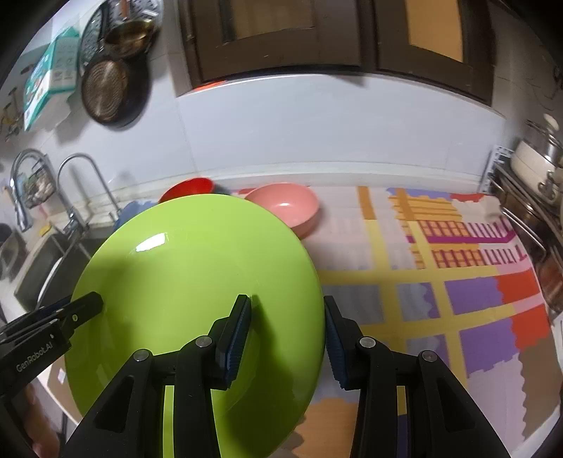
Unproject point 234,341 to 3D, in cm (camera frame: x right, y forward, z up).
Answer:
(-2.0, 7.8, -3.9)

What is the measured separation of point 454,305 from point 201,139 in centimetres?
54.1

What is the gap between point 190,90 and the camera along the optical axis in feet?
1.150

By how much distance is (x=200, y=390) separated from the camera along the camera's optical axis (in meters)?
0.050

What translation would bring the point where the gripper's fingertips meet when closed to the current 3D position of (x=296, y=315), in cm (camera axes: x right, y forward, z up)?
(0.5, -2.6, 0.0)

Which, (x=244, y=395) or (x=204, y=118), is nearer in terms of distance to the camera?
(x=244, y=395)

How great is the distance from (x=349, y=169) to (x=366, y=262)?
211mm

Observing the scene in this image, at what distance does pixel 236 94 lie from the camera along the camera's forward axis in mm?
326

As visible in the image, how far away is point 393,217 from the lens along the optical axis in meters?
0.367

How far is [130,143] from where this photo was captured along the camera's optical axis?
0.388 m

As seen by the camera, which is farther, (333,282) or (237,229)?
(333,282)

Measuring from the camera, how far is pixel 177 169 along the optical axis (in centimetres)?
44.7

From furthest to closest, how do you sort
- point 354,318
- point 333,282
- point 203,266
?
point 333,282, point 354,318, point 203,266

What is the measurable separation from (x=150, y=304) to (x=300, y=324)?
118 mm

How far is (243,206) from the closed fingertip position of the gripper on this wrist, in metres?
0.079

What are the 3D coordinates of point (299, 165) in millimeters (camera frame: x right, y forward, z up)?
(29, 426, 158)

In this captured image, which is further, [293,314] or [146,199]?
[146,199]

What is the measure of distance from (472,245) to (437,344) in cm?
22.5

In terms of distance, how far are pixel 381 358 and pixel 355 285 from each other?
22.6 cm

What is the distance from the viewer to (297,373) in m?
0.084

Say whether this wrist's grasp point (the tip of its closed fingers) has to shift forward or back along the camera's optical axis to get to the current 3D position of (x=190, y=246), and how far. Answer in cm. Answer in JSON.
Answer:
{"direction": "forward", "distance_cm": 3.3}

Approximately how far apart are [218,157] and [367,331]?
16.61 inches

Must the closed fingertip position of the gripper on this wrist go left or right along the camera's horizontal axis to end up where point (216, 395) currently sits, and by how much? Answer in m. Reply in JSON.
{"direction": "left", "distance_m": 0.039}

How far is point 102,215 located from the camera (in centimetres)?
51.5

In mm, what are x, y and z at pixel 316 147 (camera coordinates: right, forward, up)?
(63, 397, 188)

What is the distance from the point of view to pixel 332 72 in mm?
288

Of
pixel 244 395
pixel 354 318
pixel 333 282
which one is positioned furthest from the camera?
pixel 333 282
